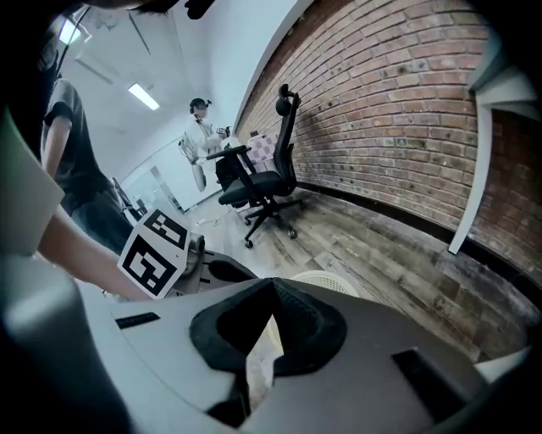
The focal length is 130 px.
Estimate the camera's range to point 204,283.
131 millimetres or so.
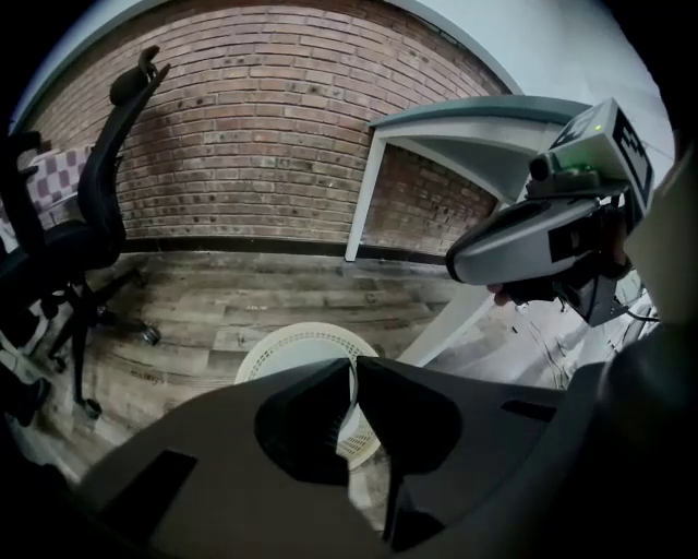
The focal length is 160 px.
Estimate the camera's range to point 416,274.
1060 millimetres or so.
